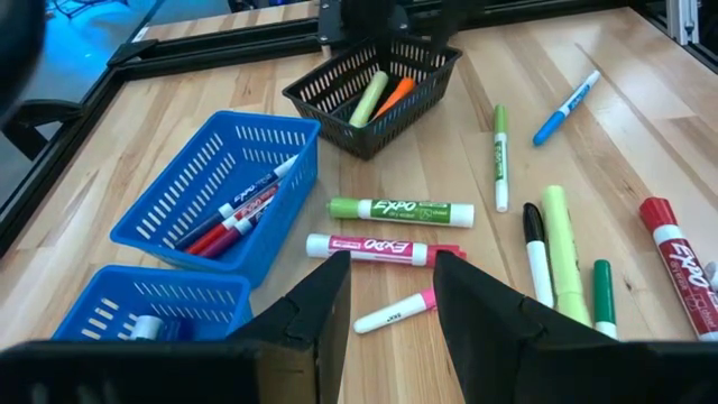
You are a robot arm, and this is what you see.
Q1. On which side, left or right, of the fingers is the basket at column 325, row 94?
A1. left

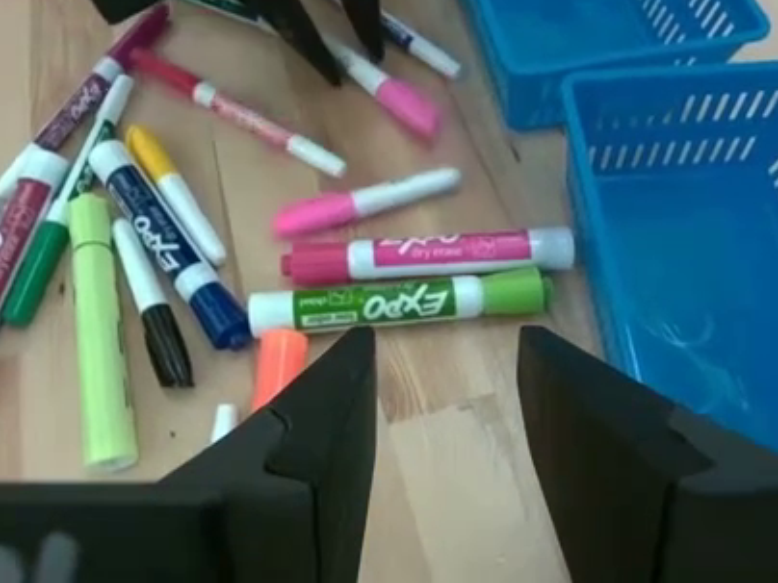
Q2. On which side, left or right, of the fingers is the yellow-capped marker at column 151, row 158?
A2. left

